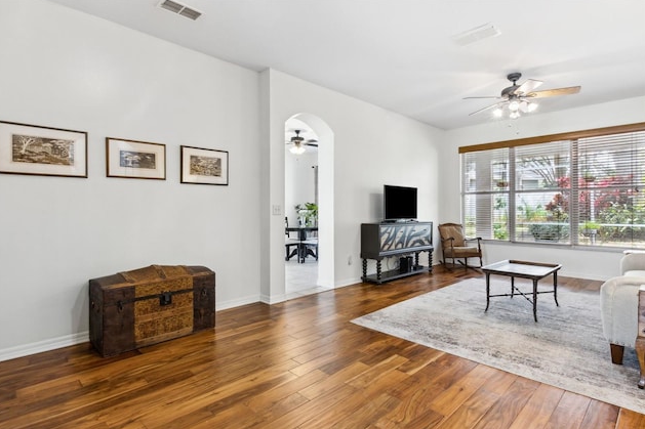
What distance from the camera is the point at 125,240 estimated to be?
318 centimetres

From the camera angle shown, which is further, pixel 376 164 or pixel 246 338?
pixel 376 164

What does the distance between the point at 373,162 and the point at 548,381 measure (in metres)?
3.92

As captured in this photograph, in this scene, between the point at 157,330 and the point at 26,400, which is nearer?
the point at 26,400

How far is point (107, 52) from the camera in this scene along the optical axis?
308 centimetres

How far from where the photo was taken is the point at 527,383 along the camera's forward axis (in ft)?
7.41

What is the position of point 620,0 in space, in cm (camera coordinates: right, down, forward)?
(239, -172, 276)

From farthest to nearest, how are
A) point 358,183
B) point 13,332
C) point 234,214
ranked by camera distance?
1. point 358,183
2. point 234,214
3. point 13,332

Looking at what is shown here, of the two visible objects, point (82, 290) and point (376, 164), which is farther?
point (376, 164)

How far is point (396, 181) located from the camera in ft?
19.8

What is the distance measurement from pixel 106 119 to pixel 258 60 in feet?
5.66

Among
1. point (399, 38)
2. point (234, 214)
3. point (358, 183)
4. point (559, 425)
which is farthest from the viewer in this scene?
point (358, 183)

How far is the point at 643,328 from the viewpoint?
7.34 ft

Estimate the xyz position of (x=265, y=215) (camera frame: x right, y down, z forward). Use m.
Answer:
(-0.70, 0.01, 4.20)

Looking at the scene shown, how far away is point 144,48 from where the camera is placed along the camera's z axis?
3297 millimetres

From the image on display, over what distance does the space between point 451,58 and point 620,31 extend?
1.49 metres

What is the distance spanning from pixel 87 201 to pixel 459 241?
238 inches

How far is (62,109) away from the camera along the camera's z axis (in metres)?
2.86

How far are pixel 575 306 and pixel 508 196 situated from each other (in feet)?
9.72

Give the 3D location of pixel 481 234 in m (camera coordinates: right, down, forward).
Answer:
(3.15, 0.41, 6.83)

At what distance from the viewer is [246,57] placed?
12.6 ft

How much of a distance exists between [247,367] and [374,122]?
4.32 m

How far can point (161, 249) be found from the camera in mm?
3424
